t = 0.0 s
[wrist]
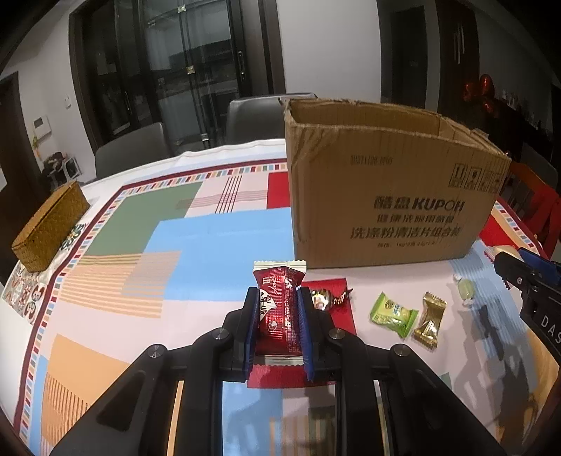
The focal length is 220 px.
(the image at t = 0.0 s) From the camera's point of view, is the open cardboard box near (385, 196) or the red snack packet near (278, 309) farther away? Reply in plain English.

The open cardboard box lies farther out.

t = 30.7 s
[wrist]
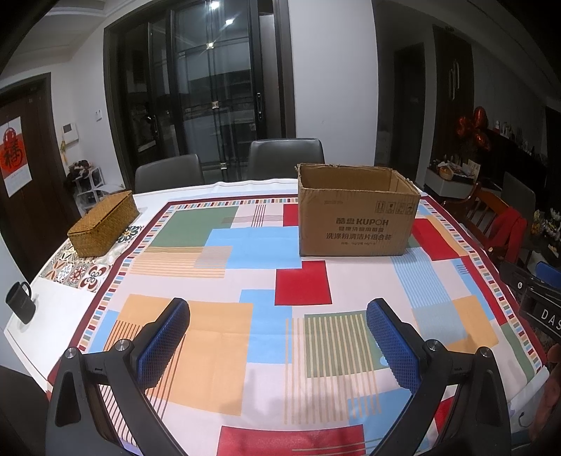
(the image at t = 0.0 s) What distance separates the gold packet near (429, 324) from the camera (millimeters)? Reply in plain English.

It's roughly 153mm from the lens.

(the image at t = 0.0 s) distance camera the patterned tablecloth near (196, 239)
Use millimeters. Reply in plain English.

The depth is 282mm.

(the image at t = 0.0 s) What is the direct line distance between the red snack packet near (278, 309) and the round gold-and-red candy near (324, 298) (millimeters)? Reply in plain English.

My estimate is 91mm.

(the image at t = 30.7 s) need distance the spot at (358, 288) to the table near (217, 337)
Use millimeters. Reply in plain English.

About 251mm apart.

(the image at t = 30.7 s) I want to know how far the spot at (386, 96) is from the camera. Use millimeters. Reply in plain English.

That's 2722mm.

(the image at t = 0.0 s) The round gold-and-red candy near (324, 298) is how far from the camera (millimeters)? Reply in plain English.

About 183mm.

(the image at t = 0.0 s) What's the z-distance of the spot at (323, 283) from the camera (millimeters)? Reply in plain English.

210mm or so.

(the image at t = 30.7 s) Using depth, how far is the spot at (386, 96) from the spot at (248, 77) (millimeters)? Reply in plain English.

approx 2827mm

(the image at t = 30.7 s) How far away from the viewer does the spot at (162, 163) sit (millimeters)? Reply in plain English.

Roughly 871mm.

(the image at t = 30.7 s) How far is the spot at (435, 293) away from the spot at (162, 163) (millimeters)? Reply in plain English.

Looks like 1109mm.

